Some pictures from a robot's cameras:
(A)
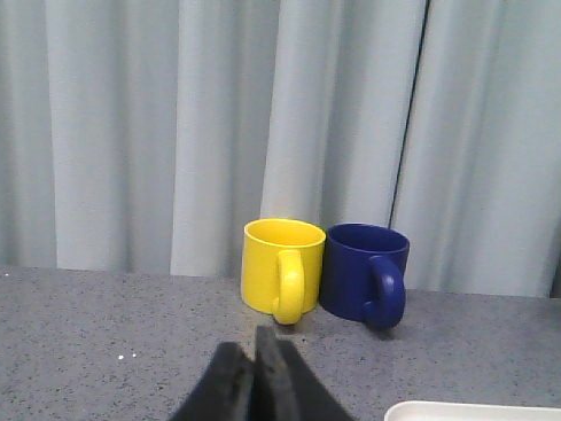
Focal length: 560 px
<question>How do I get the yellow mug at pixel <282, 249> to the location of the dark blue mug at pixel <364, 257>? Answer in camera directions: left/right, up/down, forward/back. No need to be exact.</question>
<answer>83 millimetres to the right, 8 millimetres down, 1 millimetre back</answer>
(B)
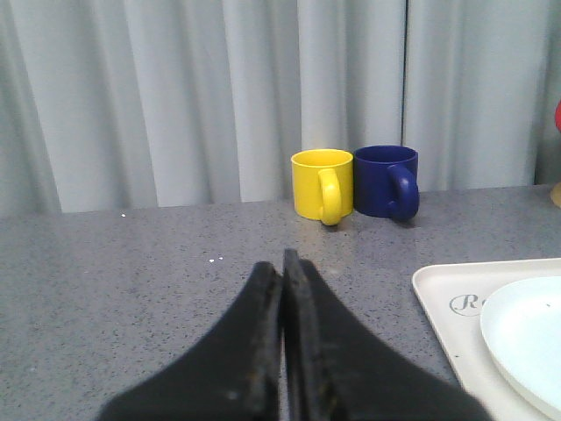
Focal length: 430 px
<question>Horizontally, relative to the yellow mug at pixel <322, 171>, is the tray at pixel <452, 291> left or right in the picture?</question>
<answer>right</answer>
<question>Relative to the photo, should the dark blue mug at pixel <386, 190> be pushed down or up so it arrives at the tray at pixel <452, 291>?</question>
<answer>down</answer>
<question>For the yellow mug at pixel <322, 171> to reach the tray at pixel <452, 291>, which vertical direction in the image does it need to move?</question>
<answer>down</answer>
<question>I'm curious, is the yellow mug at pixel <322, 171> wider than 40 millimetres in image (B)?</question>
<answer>yes</answer>
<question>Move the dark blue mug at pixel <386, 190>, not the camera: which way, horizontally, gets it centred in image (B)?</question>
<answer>left</answer>
